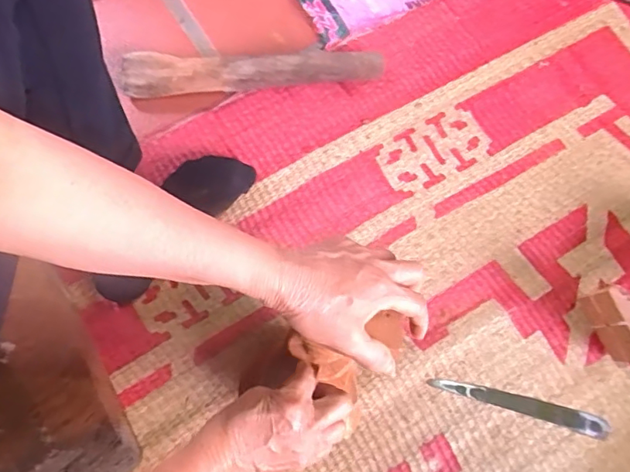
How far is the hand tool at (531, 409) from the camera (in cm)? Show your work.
Opposite edges: (432, 378), (608, 435)
True size parallel to the image plane ≈ 20.0 cm
Size in pixels = √((608 − 432)² + (435 − 378)²) = 185 px
Focal length ≈ 530 px
Distance = focal length × true size ÷ size in pixels = 530 × 20.0 ÷ 185 = 57.3 cm
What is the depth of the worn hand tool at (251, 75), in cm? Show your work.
Opposite edges: (118, 75), (382, 70)
True size parallel to the image plane ≈ 34.3 cm
Size in pixels = √((382 − 118)² + (75 − 70)²) = 264 px
Distance = focal length × true size ÷ size in pixels = 530 × 34.3 ÷ 264 = 68.9 cm
